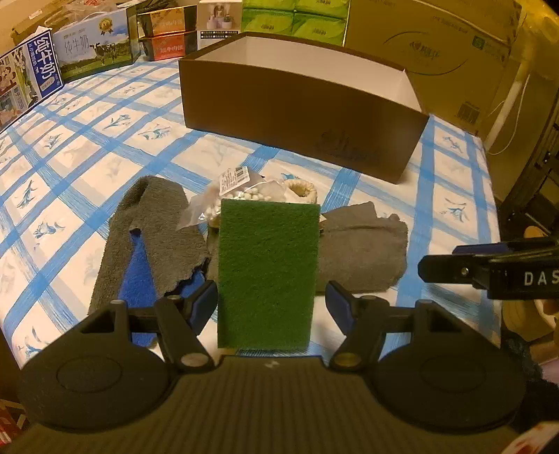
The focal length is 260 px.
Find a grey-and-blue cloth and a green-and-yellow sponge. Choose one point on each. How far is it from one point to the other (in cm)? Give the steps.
Grey-and-blue cloth: pixel (150, 238), depth ≈ 21.1 cm
Green-and-yellow sponge: pixel (267, 275), depth ≈ 14.3 cm
Offset in the image plane ≈ 10.4 cm
Depth offset = 21.1 - 14.3 = 6.8 cm
Distance = √(offset in the image plane² + depth offset²) = √(10.4² + 6.8²) = 12.4 cm
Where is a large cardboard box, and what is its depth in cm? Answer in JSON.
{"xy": [436, 45], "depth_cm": 40.1}
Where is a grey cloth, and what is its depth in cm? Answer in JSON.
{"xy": [360, 251], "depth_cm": 22.8}
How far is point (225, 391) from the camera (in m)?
0.05
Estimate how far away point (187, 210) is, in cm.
23.3
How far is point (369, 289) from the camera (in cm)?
23.3
